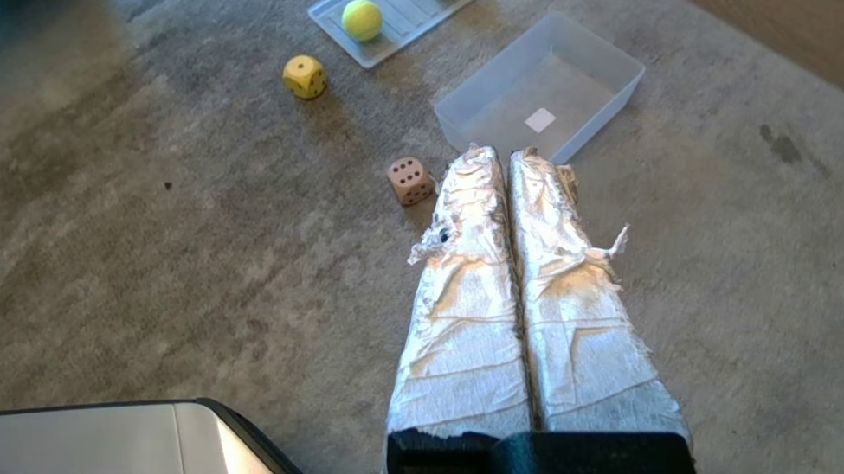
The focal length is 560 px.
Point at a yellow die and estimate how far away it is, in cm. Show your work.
Location: (305, 75)
Opposite edges: (282, 76), (325, 76)
Size in pixels = 325 - 282 = 43 px
Actual size ~ 6.4 cm
Depth = focal length * actual size / size in pixels = 560 * 6.4 / 43 = 83.3 cm
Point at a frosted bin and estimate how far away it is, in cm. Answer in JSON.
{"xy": [551, 88], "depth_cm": 88.0}
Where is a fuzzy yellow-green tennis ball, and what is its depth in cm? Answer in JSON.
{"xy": [363, 13], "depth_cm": 90.0}
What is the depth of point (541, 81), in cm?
88.7
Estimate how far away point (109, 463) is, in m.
0.42
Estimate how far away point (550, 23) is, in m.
0.86
